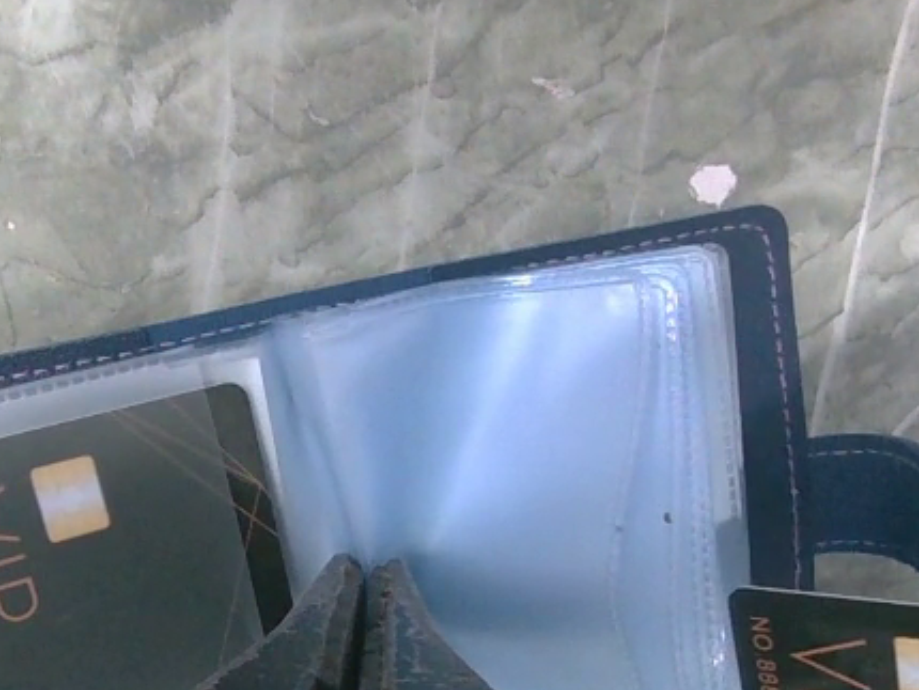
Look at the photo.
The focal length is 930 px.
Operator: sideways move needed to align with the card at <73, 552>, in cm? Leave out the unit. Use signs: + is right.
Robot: -4.1
